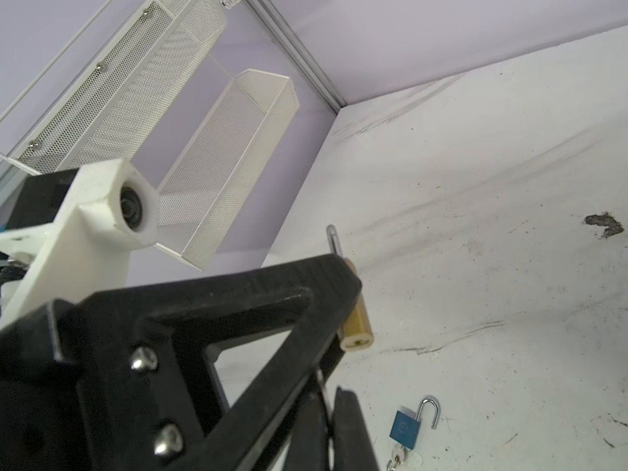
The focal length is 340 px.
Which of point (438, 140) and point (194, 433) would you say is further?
point (438, 140)

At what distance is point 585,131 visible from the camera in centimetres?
37.4

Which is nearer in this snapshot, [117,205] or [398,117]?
[117,205]

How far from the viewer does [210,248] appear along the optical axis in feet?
1.712

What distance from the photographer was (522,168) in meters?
0.405

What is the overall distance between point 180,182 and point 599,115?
1.965ft

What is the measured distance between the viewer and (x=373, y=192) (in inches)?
22.46

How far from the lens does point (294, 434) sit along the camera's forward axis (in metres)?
0.079

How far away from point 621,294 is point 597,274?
24 millimetres

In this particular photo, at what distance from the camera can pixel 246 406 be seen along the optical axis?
0.293ft

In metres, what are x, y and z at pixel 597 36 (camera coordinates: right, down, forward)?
(0.370, -0.243, 0.419)

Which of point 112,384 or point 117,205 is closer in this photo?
point 112,384

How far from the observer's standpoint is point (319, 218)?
63.6 centimetres

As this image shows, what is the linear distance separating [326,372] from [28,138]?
55.0 cm

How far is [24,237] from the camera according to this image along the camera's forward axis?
0.435 ft

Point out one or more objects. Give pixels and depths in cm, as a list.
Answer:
- small key [394, 464]: 34.6 cm

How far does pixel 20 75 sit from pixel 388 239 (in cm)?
55.0

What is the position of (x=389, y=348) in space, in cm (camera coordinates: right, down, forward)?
(9.0, 12.4, 41.1)
